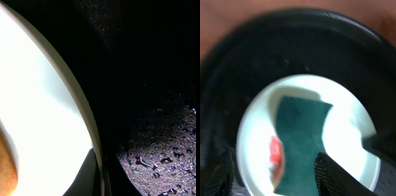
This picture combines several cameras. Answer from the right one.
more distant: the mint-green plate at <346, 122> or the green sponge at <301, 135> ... the mint-green plate
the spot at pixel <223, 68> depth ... 23 cm
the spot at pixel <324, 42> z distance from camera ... 29 cm
